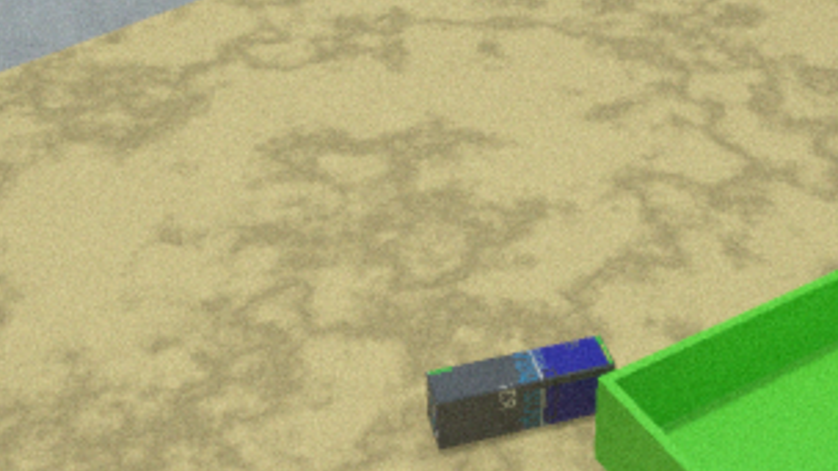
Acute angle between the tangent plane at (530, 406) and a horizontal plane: 90°
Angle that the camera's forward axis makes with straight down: 53°
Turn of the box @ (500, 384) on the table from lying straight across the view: 13°
